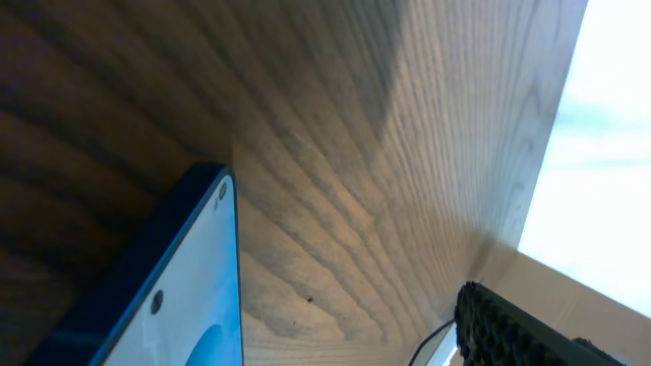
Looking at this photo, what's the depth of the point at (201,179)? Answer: ~7.6cm
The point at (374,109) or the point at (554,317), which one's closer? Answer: the point at (374,109)
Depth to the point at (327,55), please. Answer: ~9.5cm
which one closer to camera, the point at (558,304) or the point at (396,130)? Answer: the point at (396,130)
